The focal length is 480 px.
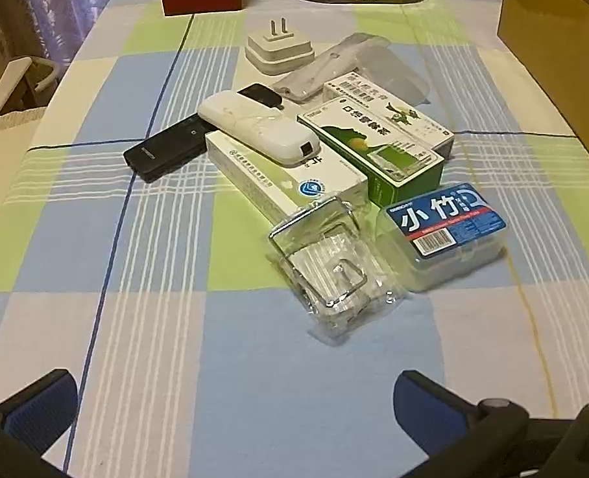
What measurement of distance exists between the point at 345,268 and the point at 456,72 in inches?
12.80

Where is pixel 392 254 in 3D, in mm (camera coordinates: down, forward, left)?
(10, 321, -66)

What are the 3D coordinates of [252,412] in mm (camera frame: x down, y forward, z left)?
(96, 256, 22)

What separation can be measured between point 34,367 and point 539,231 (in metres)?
0.38

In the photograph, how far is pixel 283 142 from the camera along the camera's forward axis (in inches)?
13.74

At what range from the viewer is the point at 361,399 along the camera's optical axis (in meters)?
0.26

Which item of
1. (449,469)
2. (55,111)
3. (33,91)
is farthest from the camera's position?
(33,91)

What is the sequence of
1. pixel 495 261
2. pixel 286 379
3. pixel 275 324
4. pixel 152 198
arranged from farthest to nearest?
pixel 152 198
pixel 495 261
pixel 275 324
pixel 286 379

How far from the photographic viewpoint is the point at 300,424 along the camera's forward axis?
0.824ft

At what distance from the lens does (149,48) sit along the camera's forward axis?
532 mm

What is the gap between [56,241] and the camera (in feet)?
1.11

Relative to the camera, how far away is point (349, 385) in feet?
0.88

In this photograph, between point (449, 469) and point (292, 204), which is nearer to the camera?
point (449, 469)

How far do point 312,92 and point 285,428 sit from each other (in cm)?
31.7

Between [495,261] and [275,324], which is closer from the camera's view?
[275,324]

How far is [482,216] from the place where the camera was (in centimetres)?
31.3

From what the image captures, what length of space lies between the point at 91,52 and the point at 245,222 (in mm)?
360

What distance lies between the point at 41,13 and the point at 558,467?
1.88 m

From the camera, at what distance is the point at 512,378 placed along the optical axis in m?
0.27

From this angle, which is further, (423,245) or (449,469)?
(423,245)

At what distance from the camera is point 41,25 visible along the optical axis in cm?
147.7

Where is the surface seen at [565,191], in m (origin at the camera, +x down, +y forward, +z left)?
(-0.043, 0.376, -0.239)

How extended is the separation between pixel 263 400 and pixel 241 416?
1.5 centimetres
